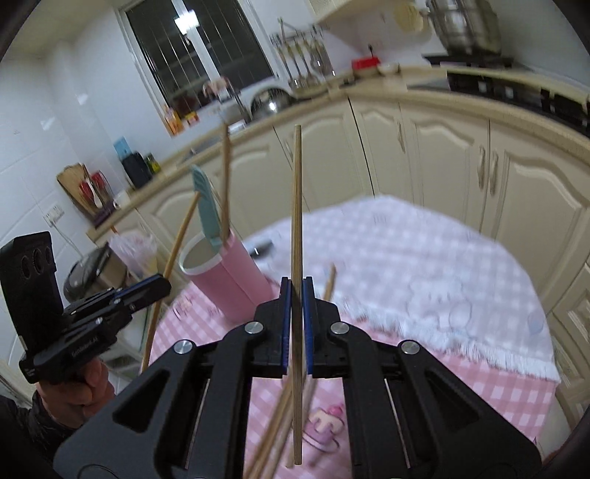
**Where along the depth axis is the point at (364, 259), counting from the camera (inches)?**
11.5

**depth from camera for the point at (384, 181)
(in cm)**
119.1

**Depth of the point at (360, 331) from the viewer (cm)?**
7.7

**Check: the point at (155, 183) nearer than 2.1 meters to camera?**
Yes

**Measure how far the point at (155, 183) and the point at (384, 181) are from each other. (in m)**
1.273

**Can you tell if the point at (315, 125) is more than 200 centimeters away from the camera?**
No

